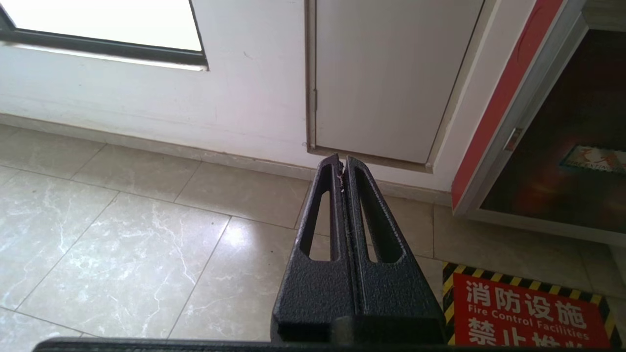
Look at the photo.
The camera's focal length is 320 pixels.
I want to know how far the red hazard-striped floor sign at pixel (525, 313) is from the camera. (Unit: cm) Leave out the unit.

114.1

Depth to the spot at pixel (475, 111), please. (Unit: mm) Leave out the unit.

1115

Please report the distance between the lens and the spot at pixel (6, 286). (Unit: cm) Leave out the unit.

121.8

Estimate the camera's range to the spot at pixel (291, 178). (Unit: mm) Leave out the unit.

1583

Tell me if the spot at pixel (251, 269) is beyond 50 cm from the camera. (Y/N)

Y

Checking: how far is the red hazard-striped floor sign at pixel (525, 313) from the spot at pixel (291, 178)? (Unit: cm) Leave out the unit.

109.9

